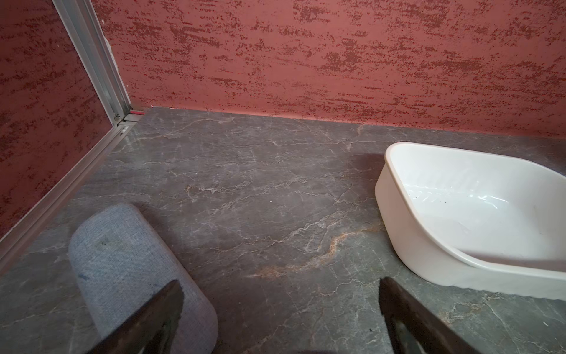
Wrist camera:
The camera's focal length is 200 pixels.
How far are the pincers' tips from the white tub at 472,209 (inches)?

13.1

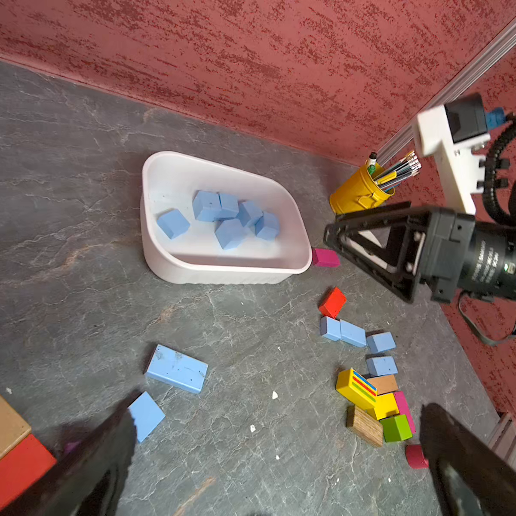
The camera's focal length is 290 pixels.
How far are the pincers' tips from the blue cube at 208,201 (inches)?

14.3

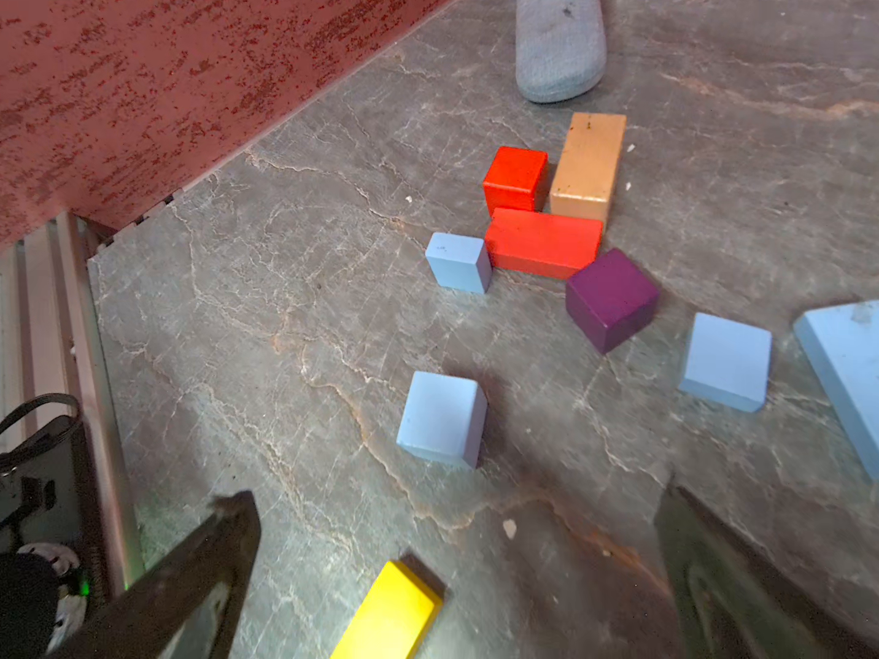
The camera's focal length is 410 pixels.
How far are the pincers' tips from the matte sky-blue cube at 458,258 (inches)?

5.1

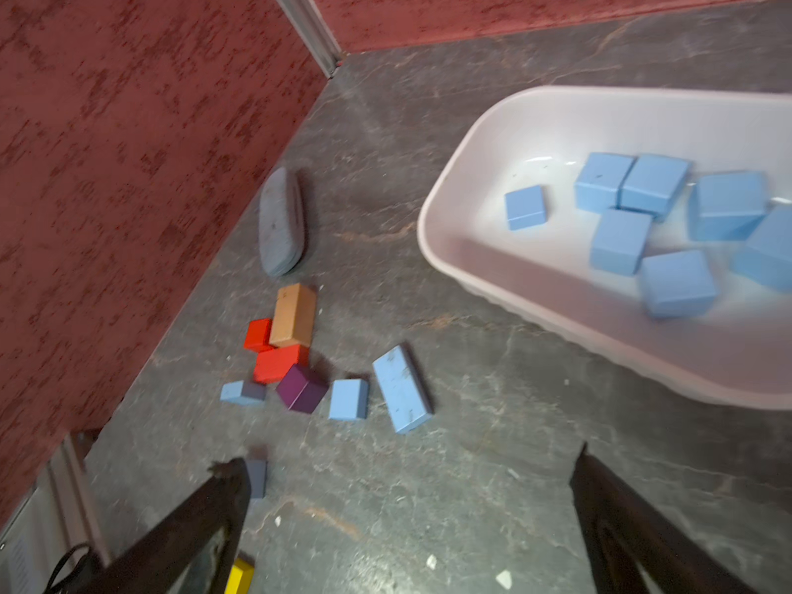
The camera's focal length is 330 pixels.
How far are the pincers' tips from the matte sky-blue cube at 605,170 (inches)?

9.9

